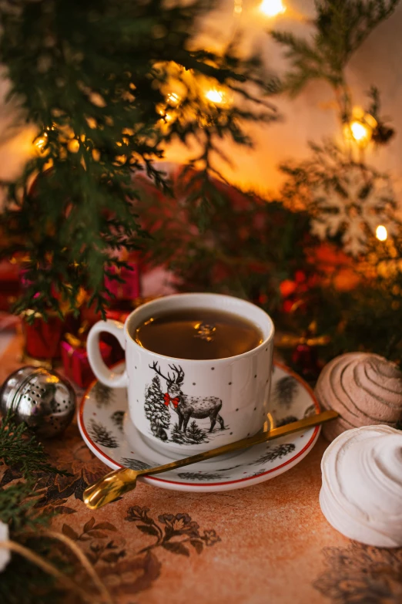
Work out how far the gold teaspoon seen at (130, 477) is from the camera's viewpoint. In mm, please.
451 millimetres.
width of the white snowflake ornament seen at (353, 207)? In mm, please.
My estimate is 69 millimetres.
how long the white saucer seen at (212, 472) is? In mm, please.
It comes to about 142 millimetres.
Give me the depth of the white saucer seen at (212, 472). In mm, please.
Roughly 471 millimetres.
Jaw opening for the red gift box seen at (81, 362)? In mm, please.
Close to 35 millimetres.
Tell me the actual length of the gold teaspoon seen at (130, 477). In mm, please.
It's 149 millimetres long.
